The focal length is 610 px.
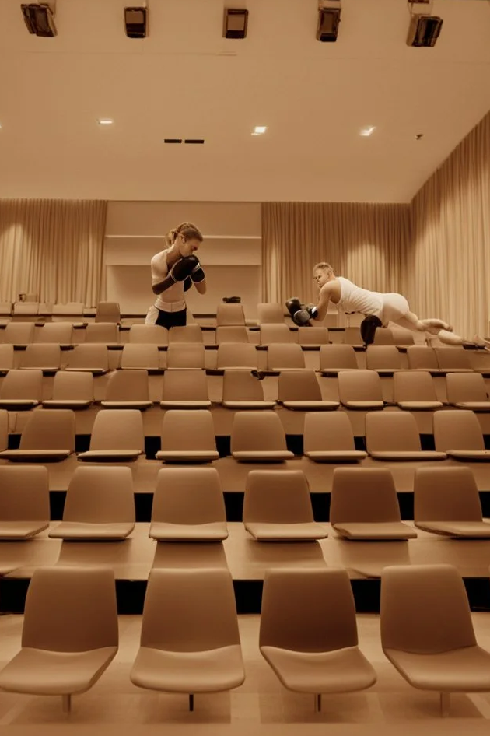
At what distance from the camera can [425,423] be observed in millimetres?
4178

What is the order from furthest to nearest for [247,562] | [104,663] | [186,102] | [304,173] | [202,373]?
[304,173]
[186,102]
[202,373]
[247,562]
[104,663]

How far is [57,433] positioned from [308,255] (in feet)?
19.9

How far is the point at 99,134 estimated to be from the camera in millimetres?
6845

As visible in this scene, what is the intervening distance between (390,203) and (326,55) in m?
3.98

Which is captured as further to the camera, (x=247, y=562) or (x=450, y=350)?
(x=450, y=350)

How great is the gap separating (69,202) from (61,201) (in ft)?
0.42

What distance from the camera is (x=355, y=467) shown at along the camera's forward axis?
3.10 m

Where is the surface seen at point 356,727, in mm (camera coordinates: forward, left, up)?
(1781, -328, -1057)

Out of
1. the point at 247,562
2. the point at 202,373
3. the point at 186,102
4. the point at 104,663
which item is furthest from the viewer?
the point at 186,102

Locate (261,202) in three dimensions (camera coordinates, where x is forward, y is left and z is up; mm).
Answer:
(9027, -249, 2447)

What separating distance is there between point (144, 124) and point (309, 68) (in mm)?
2003

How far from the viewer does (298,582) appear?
2.30 m

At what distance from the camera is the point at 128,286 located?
9148 mm

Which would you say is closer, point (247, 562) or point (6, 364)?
point (247, 562)

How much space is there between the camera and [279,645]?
2.25m

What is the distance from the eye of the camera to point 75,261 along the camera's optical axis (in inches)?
349

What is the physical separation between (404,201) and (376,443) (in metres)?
6.17

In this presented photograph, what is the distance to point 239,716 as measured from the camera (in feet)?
6.73

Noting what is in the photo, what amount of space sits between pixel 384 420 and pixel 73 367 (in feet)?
8.01

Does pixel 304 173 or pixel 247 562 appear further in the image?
pixel 304 173

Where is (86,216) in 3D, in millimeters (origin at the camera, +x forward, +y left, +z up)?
(8939, 2314, 2212)

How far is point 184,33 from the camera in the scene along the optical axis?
5.07m
